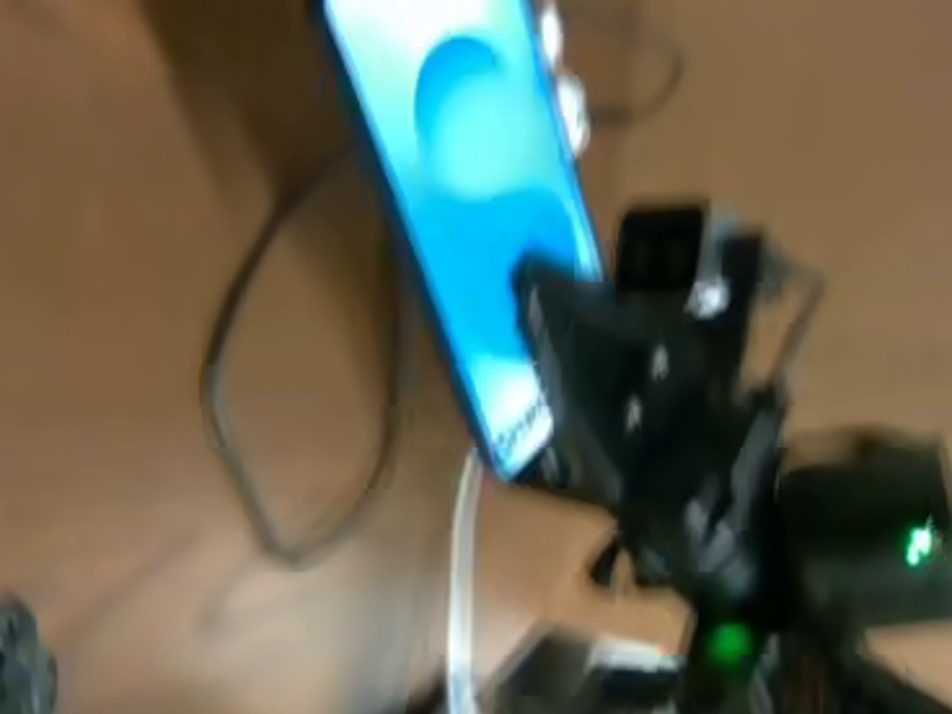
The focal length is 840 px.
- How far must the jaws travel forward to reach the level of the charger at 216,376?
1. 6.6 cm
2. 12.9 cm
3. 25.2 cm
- 3
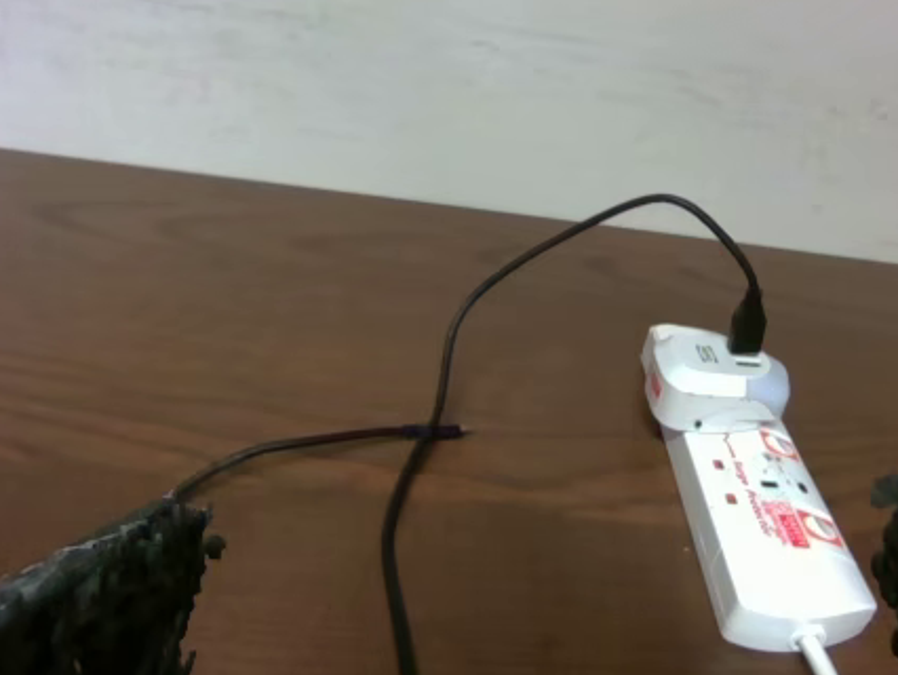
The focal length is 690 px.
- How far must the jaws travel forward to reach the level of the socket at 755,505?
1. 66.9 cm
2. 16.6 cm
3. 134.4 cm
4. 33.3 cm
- 2
